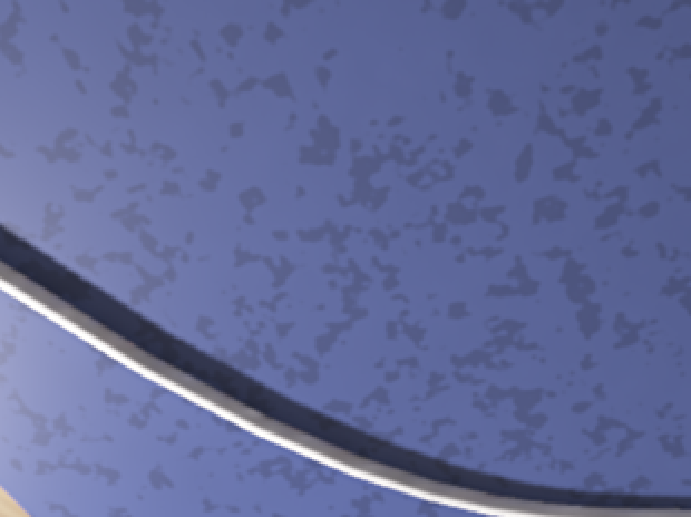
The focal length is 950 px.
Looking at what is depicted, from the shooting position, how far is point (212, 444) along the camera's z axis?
11.45 inches

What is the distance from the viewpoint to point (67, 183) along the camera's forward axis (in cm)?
24.5

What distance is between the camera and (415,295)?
0.843 ft

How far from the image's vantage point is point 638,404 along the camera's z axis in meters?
0.273

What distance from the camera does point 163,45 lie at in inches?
8.83

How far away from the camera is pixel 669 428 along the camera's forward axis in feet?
0.909
